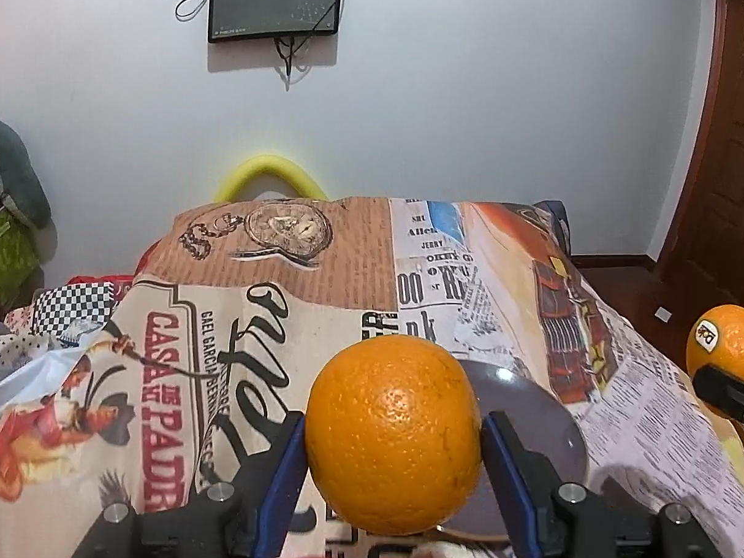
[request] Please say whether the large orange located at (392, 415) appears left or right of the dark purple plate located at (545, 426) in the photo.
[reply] Left
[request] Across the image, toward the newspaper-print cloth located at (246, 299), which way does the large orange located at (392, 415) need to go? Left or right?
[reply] Left
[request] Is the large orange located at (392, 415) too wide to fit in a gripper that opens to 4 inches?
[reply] Nope
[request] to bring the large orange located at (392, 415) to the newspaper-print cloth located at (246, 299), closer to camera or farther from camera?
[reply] Farther
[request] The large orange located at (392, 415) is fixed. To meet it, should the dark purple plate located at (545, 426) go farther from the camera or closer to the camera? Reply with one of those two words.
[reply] Closer
